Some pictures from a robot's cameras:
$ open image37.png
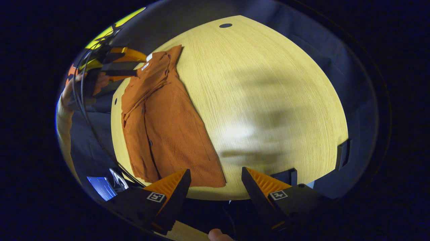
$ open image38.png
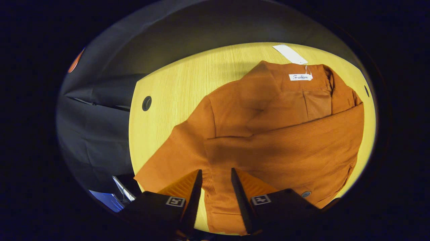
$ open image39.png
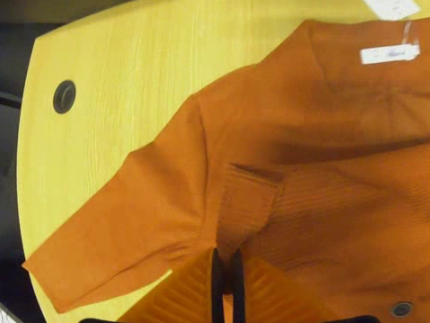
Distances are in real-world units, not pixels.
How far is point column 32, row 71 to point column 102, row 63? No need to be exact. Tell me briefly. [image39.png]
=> Roughly 19 centimetres.
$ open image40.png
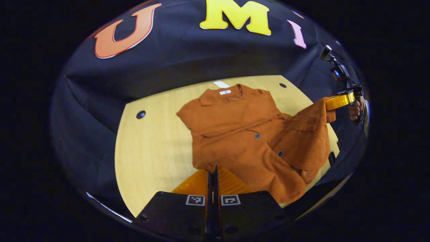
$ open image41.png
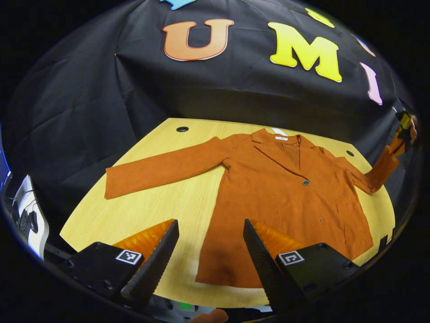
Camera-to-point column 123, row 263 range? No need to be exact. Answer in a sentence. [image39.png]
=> I'd estimate 32 centimetres.
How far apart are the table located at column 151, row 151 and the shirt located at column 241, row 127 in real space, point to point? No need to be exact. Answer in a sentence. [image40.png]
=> That's roughly 38 centimetres.
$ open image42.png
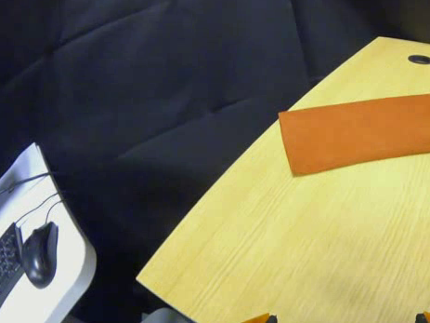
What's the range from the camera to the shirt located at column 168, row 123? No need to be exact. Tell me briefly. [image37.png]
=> Close to 27 centimetres.
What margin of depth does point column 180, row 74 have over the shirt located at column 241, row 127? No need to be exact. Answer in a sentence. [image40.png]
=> Point column 180, row 74 is 6 centimetres farther back.
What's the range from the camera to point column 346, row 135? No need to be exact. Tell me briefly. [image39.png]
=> Around 23 centimetres.
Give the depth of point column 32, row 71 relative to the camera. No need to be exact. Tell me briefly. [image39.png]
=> Depth: 42 centimetres.
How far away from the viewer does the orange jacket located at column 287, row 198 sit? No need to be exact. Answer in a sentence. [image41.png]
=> The camera is 29 centimetres from the orange jacket located at column 287, row 198.
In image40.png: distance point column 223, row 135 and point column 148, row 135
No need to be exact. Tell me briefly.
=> About 32 centimetres, straight-line.
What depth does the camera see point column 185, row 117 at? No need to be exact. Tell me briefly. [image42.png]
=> Roughly 76 centimetres.
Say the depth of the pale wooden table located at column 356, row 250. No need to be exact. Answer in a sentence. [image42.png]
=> The depth is 22 centimetres.
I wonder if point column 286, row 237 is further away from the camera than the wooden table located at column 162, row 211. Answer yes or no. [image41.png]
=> no
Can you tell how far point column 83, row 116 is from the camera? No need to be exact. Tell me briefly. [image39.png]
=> 36 centimetres, roughly.
